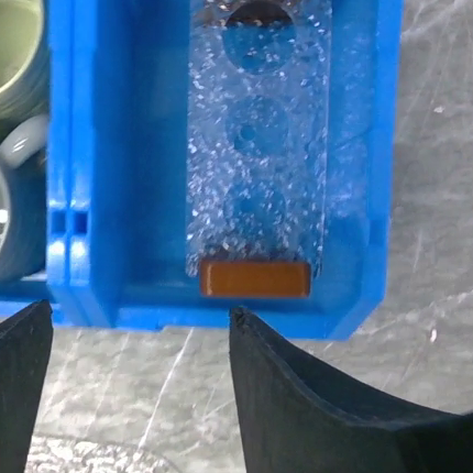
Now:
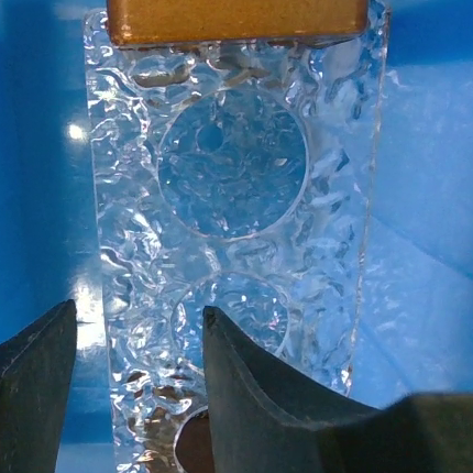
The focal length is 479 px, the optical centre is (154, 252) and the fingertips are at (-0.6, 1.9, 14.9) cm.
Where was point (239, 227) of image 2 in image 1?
[266, 66]
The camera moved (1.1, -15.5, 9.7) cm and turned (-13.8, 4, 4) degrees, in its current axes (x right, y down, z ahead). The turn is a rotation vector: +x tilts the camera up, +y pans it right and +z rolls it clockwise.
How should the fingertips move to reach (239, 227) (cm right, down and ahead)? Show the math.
Match in image 1: (266, 66)
Lens distortion: small
Without the rotation = (266, 66) rotated by (13.8, -4, -4) degrees = (225, -87)
Disparity in y = -87 − 227 = -314 px
Pixels from centre = -87 − 252 = -339 px
Depth = (focal length × move down − pixels from centre × move ahead) ÷ disparity = (479 × (-15.5) − (-339) × 9.7) ÷ (-314) = (-7424.5 − (-3288.3)) ÷ (-314) = -4136.2 ÷ (-314) = 13.2 cm
Right of the camera = (x − centre x) × depth ÷ focal length = (239 − 154) × 13.2 ÷ 479 = 2.3 cm
Down from the camera = (y − centre y) × depth ÷ focal length = (227 − 252) × 13.2 ÷ 479 = -0.7 cm
From the fingertips = (right, down, depth) − fingertips = (2.3, -0.7, 13.2) − (-0.6, 1.9, 14.9) = (2.9, -2.6, -1.7) cm
If I closed now, would that point be between the fingertips? no
